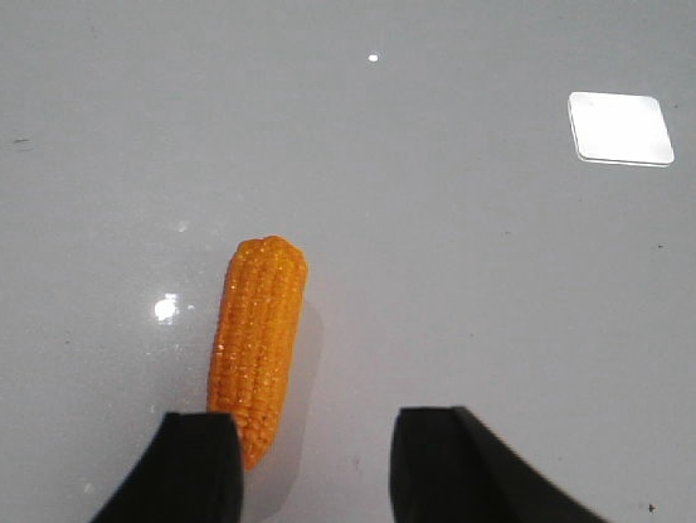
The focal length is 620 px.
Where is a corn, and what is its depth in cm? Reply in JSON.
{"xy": [264, 280], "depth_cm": 34.2}
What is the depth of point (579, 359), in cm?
36.5
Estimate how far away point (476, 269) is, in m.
0.399
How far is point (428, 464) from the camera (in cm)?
9.8
